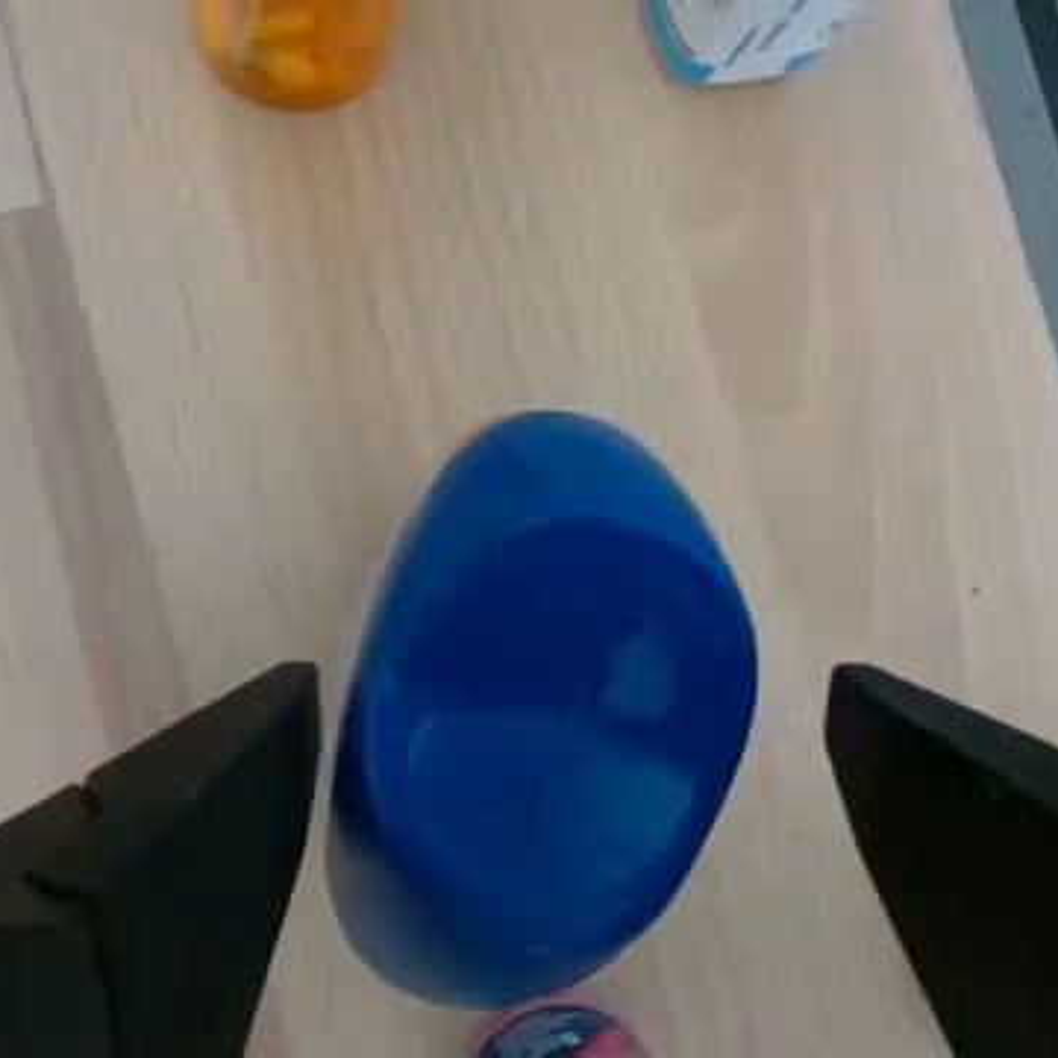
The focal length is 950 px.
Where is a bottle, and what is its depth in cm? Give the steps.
Pixel: (298, 54)
Endpoints: (204, 54), (389, 54)
Size in pixels = 389 - 204 = 185 px
True size ≈ 3.5 cm
Distance = focal length · true size / size in pixels = 950 · 3.5 / 185 = 18.0 cm
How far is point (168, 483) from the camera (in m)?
0.17
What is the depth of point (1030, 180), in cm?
112.6
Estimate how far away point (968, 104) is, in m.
0.21
